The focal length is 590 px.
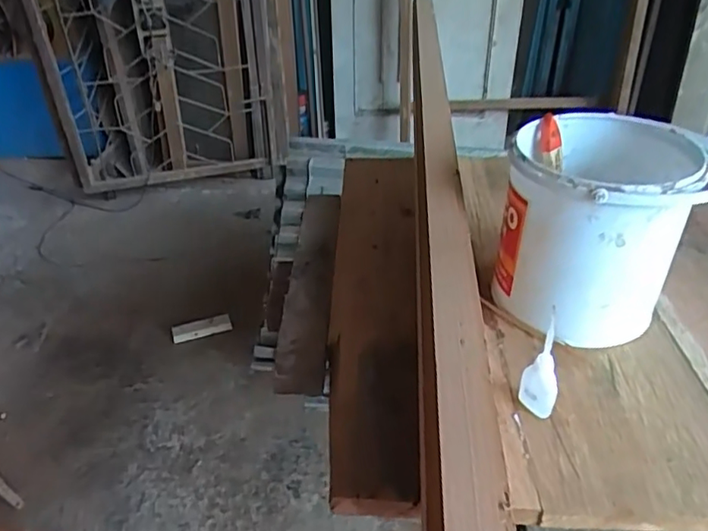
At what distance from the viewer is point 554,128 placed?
2.203ft

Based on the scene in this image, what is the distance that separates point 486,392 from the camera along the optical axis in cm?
43.0

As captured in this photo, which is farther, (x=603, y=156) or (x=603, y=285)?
(x=603, y=156)

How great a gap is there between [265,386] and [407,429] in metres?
1.385

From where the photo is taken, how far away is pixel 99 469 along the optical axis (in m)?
1.575

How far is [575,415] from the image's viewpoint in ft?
1.874

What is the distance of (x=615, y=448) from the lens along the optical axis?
53.5 centimetres

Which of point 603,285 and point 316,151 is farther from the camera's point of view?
point 316,151

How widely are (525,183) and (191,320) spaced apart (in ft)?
5.195

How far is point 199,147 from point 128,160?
14.53 inches

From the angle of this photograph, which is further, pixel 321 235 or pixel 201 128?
pixel 201 128

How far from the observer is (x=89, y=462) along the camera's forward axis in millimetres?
1607

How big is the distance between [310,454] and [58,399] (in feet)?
2.822

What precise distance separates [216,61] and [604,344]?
195.6cm

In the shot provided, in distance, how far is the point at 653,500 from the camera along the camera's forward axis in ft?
1.616

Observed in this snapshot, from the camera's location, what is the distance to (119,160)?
106.97 inches

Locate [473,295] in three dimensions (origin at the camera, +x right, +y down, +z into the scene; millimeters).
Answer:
(100, 25, 504)

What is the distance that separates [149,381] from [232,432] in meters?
0.349

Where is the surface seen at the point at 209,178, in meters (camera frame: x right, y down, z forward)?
(-0.671, -0.401, 2.678)

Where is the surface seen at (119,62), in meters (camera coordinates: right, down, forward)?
(-0.912, -0.789, 2.233)

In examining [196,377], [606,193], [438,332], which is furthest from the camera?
[196,377]

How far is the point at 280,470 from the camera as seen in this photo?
153.3cm

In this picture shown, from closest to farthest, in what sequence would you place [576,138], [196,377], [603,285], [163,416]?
[603,285] → [576,138] → [163,416] → [196,377]
